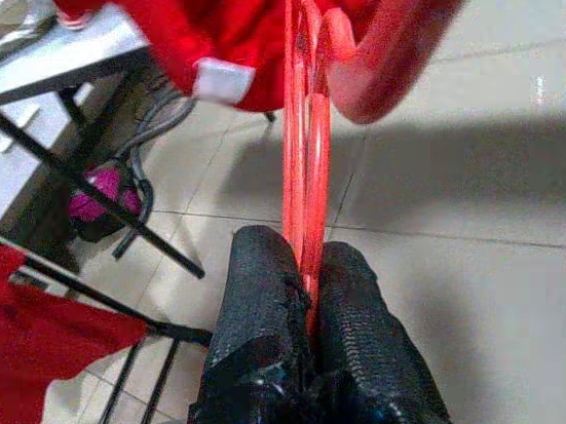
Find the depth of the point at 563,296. Approximately 26.3in.
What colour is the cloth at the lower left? The cloth at the lower left is red.
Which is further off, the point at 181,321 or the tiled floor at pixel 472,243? The point at 181,321.
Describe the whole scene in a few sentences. A dark gripper with two textured fingers reaches in from the bottom and holds several smooth, glossy loops, with fabric hanging close behind them. Below is a pale tiled floor with shadows across it. On the left are thin dark metal legs, another piece of cloth, and a hose beside a bundle on the floor.
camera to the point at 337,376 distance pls Approximately 2.4in.
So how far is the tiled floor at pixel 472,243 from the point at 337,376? Approximately 31.3in.
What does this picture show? It shows a gripper holding some smooth plastic-looking loops near hanging fabric, above a tiled floor.
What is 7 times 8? 7 times 8 is 56.
